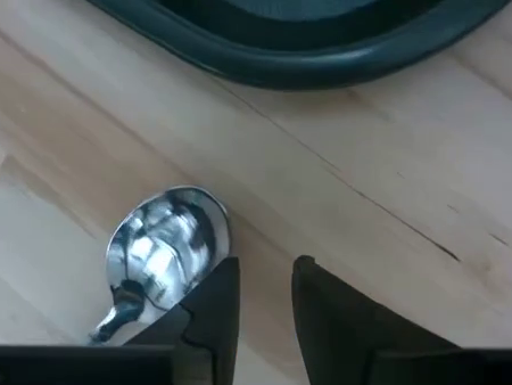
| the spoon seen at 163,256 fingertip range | 32 mm. |
